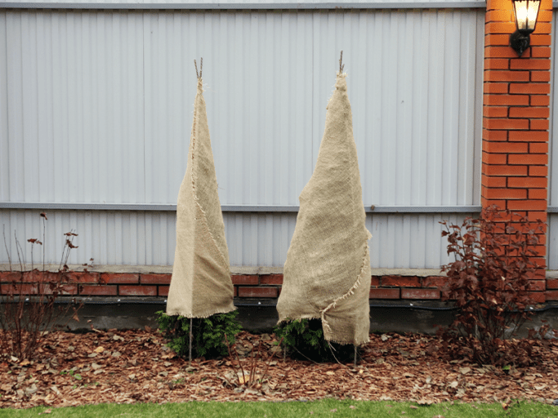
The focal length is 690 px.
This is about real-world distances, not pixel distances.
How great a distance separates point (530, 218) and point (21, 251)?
4196mm

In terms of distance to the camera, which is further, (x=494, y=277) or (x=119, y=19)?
(x=119, y=19)

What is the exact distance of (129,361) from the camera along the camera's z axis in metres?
5.03

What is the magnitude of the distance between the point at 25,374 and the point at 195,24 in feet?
9.72

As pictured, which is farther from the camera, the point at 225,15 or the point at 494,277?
the point at 225,15

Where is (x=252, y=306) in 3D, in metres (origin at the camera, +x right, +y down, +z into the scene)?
(-0.22, 0.80, 5.67)

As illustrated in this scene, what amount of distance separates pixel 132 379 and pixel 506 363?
2.61 metres

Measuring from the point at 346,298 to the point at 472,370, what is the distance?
1055mm

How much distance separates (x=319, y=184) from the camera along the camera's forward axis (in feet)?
15.1

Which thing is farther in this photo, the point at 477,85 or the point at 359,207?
the point at 477,85

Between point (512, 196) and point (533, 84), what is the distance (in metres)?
0.88

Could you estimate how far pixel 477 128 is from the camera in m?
5.56

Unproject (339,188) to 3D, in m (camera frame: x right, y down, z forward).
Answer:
(0.40, -0.13, 4.59)

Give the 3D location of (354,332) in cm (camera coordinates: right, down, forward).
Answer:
(51, 84, 469)

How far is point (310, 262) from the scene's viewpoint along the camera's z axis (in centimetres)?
465

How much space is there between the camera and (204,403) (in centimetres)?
419

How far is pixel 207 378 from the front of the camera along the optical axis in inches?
182

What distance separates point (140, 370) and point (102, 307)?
1063 millimetres

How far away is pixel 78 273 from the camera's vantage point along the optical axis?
5695 mm

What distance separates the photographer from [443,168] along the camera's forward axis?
5.61 m

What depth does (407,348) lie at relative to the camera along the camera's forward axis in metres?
5.36
